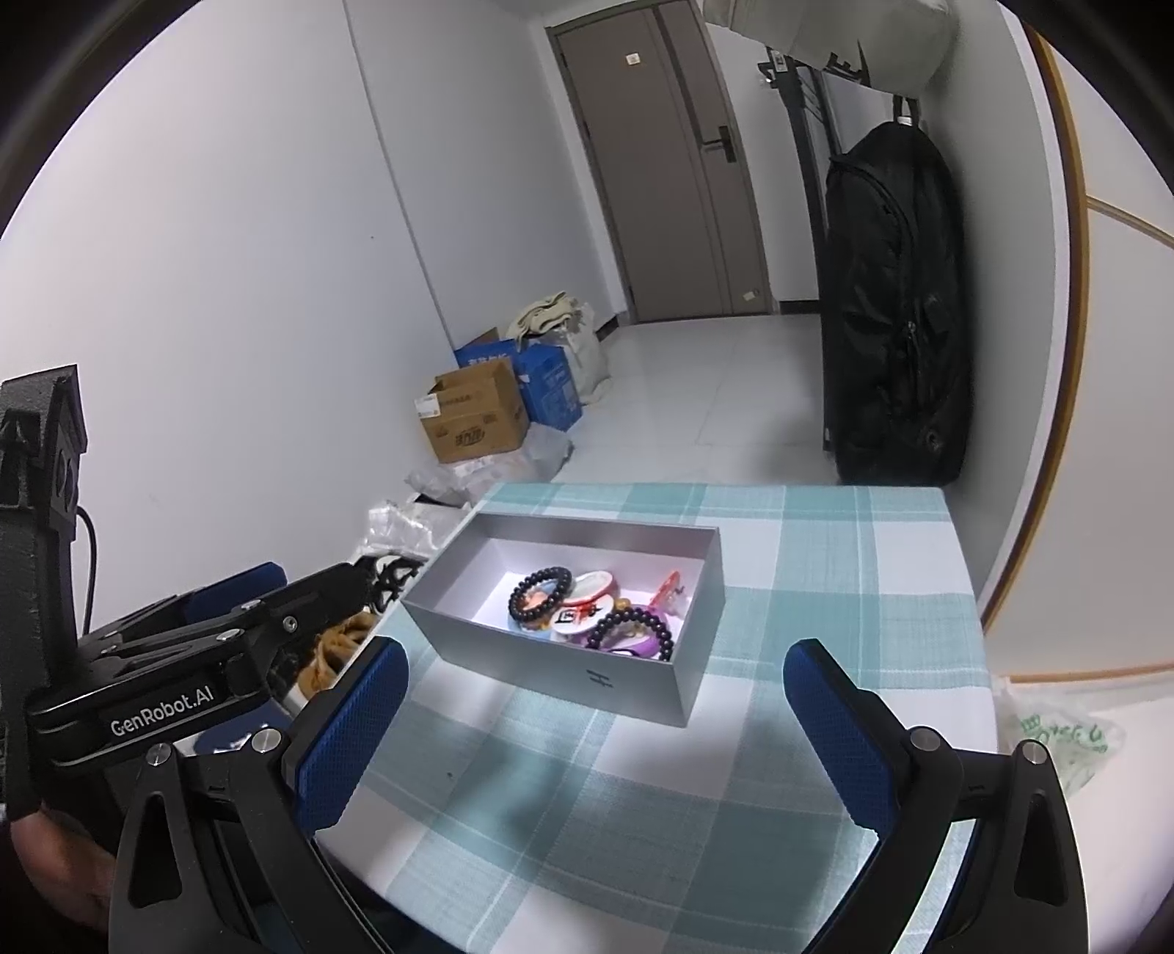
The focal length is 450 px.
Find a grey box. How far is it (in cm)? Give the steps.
Location: (454, 601)
Opposite edges: (542, 692), (583, 519)
Span in the image = sqrt((583 - 542)**2 + (692 - 519)**2) = 178 px
Real span ~ 11.4 cm
Depth = focal length * real span / span in the image = 450 * 11.4 / 178 = 28.8 cm
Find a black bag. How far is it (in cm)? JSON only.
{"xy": [894, 306], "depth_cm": 33.5}
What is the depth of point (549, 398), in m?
1.45
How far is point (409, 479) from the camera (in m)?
1.27
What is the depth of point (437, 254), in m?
1.27
